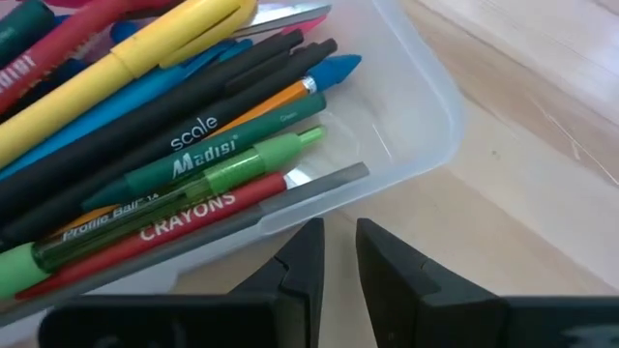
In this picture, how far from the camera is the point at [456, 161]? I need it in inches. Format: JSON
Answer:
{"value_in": 5.3}
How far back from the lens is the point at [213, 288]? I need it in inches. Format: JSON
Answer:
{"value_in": 4.2}
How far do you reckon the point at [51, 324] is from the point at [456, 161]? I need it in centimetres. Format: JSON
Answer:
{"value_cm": 13.6}
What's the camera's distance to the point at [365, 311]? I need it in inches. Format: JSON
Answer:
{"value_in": 4.3}
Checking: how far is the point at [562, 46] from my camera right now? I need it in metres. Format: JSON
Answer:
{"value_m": 0.167}
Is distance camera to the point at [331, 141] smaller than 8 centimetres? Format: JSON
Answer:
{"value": false}
